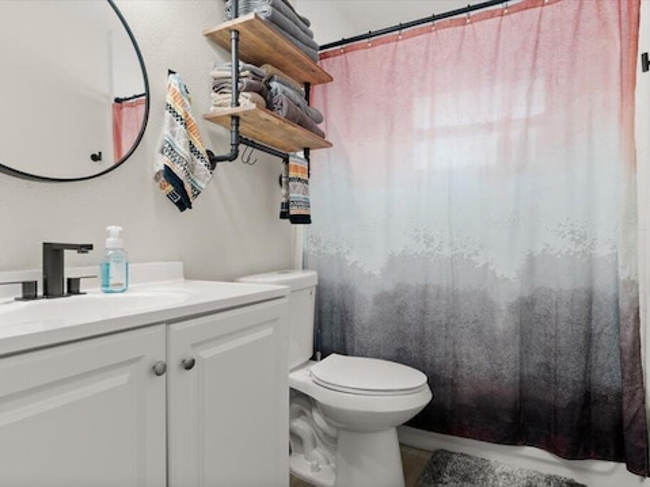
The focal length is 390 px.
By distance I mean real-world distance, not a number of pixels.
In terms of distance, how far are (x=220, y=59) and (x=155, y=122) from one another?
0.49 meters

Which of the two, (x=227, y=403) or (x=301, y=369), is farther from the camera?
(x=301, y=369)

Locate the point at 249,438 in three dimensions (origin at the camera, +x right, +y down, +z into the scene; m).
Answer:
(-0.19, 0.49, 0.98)

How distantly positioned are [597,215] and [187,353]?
62.0 inches

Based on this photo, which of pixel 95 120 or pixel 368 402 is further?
pixel 368 402

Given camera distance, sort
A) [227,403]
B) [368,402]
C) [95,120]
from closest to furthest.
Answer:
[227,403]
[95,120]
[368,402]

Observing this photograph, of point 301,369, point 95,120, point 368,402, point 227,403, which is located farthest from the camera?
point 301,369

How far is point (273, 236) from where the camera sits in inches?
77.2

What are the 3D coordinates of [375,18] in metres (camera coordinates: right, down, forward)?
(0.29, -1.31, 2.27)

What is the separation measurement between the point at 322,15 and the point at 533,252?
1681mm

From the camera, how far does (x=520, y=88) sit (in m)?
1.64

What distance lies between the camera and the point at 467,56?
1.72 metres

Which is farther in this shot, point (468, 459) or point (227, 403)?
point (468, 459)

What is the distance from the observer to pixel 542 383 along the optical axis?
162 cm

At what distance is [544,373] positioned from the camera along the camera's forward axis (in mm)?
1617

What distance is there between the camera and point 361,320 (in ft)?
6.31

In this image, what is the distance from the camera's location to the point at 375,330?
6.23 feet

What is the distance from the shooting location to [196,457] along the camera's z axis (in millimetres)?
827

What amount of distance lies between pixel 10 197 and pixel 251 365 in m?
0.73

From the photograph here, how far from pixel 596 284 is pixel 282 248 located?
1383mm

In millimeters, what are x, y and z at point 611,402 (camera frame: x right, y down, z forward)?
(1116, 619, 1524)

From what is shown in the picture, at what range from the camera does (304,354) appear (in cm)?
175

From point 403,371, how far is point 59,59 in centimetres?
155
